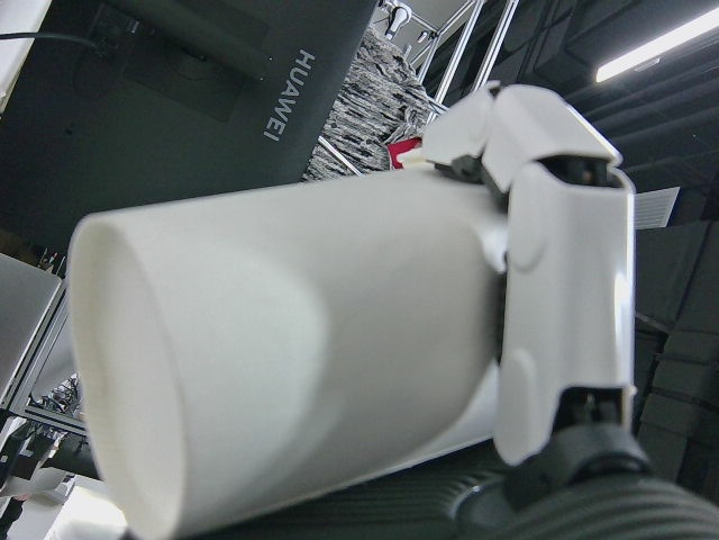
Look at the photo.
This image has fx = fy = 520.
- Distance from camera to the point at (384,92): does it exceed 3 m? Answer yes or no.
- No
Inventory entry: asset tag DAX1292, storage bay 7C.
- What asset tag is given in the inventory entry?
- The asset tag is DAX1292.
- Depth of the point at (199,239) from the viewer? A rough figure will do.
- 0.10 m
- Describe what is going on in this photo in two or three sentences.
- A white robotic hand with dark joints is gripping a plain object that fills much of the view, with its open end facing the lower left. Behind it are the back of a dark screen, some metal rails and a patch of grey and black shaggy material. The right side shows a dark ceiling with a bright strip light.
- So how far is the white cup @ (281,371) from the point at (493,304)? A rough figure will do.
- 0.05 m
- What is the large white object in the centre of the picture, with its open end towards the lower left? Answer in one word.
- Cup
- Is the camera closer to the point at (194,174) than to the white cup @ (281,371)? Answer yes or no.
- No
